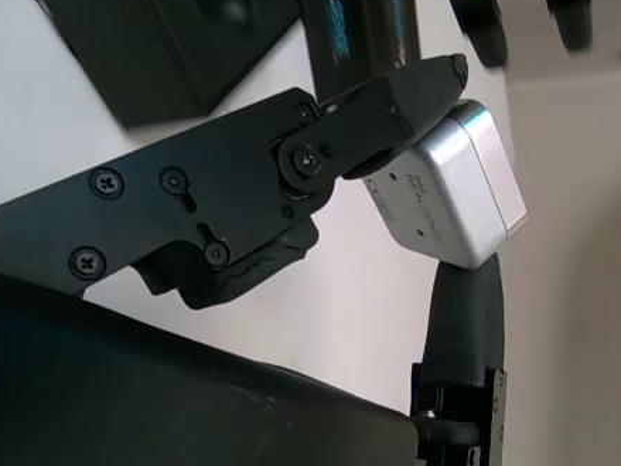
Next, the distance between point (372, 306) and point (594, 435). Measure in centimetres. 48.3
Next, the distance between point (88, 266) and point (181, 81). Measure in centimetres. 12.5
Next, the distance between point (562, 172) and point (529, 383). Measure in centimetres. 47.5
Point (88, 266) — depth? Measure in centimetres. 7.4
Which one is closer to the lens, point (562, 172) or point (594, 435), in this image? point (594, 435)
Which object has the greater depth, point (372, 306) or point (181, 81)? point (372, 306)
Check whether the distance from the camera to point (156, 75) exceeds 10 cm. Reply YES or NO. YES
